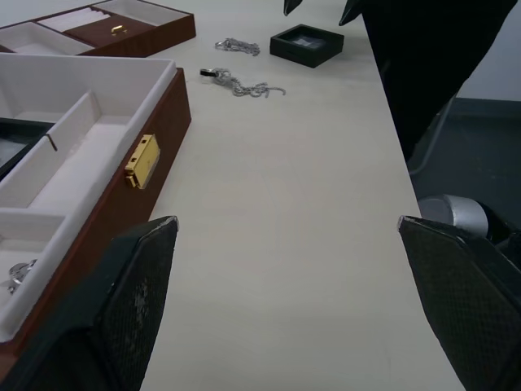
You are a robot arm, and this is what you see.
will need to grip the glossy gold metal clasp seen at (140, 167), how wide is it That'd be about 17 mm.
What's the camera depth reading for the glossy gold metal clasp seen at (140, 167)? Looks like 189 mm.
